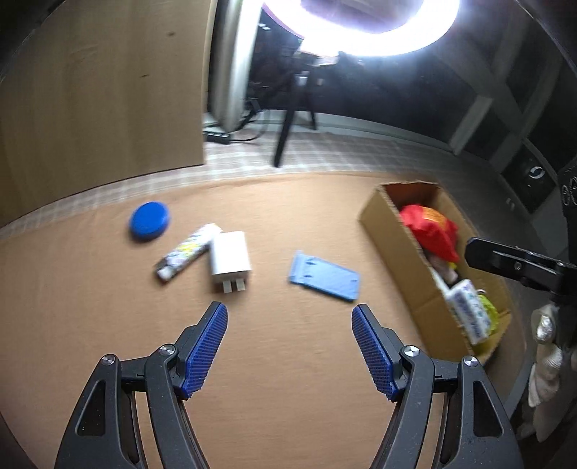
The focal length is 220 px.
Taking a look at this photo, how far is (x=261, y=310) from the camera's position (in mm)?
206

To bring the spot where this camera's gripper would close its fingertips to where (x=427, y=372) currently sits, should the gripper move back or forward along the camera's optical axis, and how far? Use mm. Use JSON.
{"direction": "back", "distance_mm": 71}

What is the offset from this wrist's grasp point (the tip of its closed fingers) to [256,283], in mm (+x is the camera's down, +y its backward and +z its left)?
(3, -90, 32)

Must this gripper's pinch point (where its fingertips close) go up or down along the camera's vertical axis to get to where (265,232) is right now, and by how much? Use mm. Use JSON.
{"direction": "up", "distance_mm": 50}

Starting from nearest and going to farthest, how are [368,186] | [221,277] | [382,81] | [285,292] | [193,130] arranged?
[221,277] → [285,292] → [193,130] → [368,186] → [382,81]

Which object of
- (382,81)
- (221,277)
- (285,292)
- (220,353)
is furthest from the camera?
(382,81)

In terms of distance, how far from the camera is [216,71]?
0.934 feet

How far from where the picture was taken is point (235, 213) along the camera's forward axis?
0.264 m

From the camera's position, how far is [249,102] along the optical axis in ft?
1.069

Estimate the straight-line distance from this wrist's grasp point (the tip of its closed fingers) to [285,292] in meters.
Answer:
0.092

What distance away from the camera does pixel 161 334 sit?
0.169 meters

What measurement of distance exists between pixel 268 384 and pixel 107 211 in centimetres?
28.7

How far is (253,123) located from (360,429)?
0.515 metres

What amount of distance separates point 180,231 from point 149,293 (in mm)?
81

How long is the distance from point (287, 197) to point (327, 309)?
15.8 cm

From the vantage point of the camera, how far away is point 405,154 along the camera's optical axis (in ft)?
1.671

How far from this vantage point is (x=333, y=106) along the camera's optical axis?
0.463 metres

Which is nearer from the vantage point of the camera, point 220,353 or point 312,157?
point 220,353

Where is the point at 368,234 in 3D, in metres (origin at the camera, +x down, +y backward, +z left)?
(-0.015, -0.292, -0.109)

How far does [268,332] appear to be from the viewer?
19.5 centimetres

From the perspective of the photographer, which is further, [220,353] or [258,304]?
[258,304]

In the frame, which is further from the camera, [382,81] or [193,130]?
[382,81]

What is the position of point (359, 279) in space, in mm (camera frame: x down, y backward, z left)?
(39, -244, -80)

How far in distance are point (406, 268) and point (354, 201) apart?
0.137 metres

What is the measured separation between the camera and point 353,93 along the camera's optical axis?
17.39 inches

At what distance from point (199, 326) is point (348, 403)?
0.169m

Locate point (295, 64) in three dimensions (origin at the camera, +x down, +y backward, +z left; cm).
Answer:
(-28.6, -26.5, -1.1)
